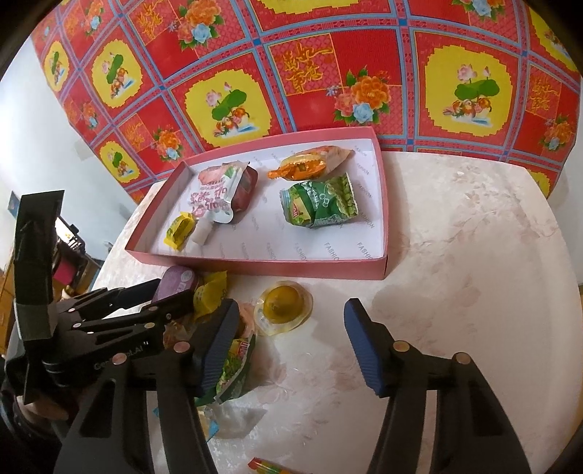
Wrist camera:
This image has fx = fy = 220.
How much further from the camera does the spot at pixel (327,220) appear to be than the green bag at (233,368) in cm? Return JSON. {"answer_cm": 5.7}
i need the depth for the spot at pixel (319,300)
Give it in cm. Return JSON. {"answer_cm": 15.7}
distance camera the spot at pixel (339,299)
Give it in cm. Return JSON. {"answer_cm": 15.3}
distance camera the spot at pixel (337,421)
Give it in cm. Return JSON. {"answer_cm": 10.4}
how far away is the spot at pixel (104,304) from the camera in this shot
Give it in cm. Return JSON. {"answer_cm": 14.2}
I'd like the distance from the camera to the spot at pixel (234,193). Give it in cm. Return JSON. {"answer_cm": 21.7}
